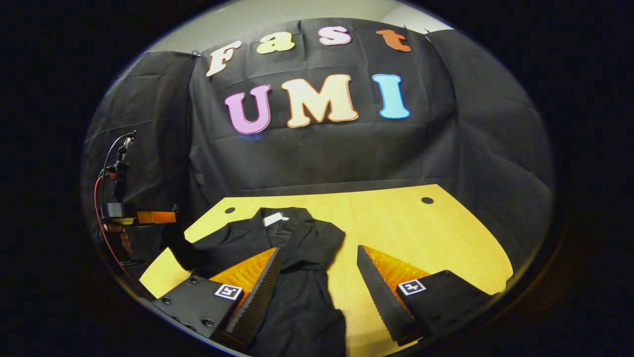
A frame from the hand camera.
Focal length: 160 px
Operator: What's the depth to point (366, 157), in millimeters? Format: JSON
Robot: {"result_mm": 786}
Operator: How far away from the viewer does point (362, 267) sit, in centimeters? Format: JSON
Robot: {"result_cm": 12.6}
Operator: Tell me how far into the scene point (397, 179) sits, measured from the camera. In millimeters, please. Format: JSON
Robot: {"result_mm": 815}
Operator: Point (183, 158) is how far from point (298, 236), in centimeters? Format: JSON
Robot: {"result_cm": 96.2}
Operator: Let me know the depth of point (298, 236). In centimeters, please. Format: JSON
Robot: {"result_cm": 44.3}
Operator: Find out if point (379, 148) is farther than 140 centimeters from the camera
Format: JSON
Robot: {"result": false}
